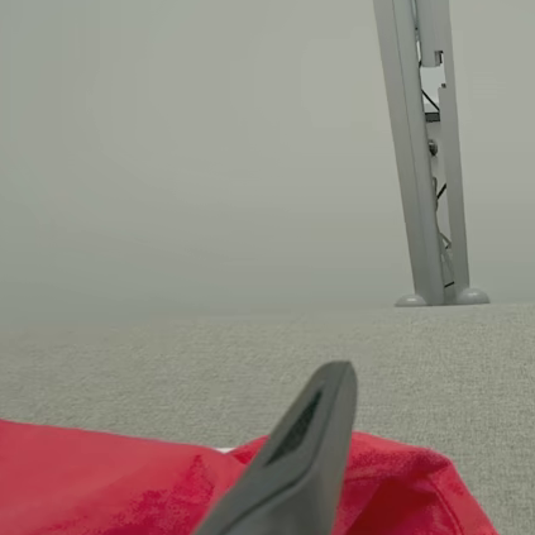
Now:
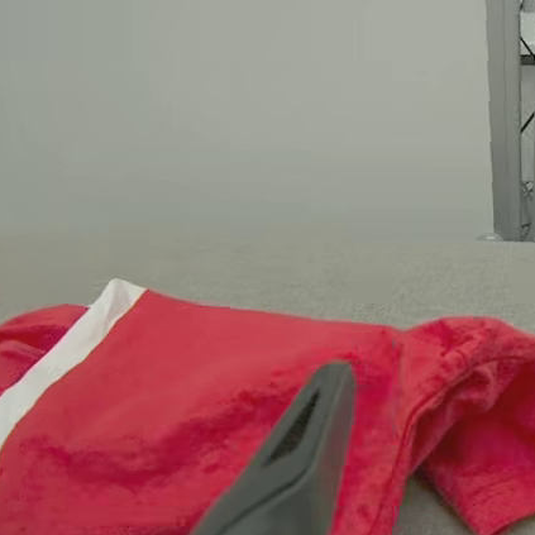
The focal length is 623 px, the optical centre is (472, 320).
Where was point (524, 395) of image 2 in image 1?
[394, 516]
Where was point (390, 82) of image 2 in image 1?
[290, 146]
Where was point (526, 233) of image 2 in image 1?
[451, 292]
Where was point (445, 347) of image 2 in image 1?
hidden
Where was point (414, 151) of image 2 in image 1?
[322, 215]
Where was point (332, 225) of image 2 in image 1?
[241, 298]
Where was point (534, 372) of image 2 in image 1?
[401, 488]
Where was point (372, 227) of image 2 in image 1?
[285, 297]
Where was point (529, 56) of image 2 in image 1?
[433, 113]
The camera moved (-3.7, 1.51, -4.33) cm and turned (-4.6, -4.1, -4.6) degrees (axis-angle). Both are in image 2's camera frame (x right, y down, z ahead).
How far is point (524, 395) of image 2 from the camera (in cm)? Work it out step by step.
In image 1: (394, 516)
Lens distortion: small
Without the rotation = (394, 516) rotated by (4.6, 4.1, 4.6) degrees = (427, 456)
Disparity in x = 427 − 524 = -97 px
Pixels from centre = 427 − 472 = -45 px
Depth = (focal length × move right − pixels from centre × move ahead) / disparity = (623 × (-3.7) − (-45) × (-4.33)) / (-97) = (-2305.1 − 194.85) / (-97) = -2499.95 / (-97) = 25.8 cm
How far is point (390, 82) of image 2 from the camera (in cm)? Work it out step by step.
In image 1: (290, 146)
Lens distortion: small
Without the rotation = (290, 146) rotated by (4.6, 4.1, 4.6) degrees = (350, 82)
Disparity in x = 350 − 390 = -40 px
Pixels from centre = 350 − 472 = -122 px
Depth = (focal length × move right − pixels from centre × move ahead) / disparity = (623 × (-3.7) − (-122) × (-4.33)) / (-40) = (-2305.1 − 528.26) / (-40) = -2833.36 / (-40) = 70.8 cm
